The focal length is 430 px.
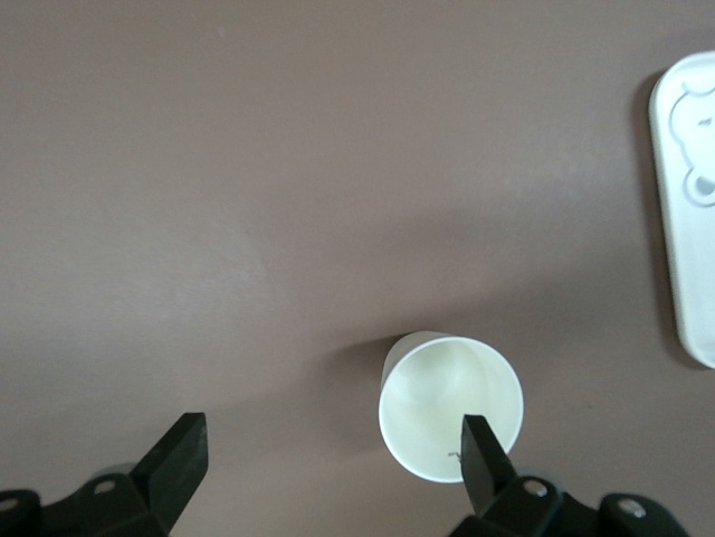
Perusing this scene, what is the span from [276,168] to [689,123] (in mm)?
296

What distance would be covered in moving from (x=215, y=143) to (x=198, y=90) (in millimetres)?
39

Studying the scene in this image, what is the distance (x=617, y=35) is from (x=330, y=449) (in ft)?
1.18

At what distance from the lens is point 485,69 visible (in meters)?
0.30

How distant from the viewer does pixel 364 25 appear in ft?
0.99

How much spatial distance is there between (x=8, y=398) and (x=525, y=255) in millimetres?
379

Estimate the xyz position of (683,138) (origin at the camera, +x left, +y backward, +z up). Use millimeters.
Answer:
(-231, -307, 97)

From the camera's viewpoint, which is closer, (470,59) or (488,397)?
(488,397)

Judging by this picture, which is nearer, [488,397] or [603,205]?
[488,397]

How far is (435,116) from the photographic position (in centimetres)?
30.4

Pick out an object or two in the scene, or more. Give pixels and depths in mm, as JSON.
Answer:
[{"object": "cup", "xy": [440, 402], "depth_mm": 307}]

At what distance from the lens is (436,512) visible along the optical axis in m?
0.31

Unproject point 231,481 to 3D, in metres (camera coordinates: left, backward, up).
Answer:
(0.093, -0.308, -0.149)

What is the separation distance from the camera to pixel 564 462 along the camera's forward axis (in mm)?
315

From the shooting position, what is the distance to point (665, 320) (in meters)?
0.31

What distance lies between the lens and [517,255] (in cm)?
30.9

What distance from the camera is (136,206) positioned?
300 mm

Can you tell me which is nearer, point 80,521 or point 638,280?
point 80,521
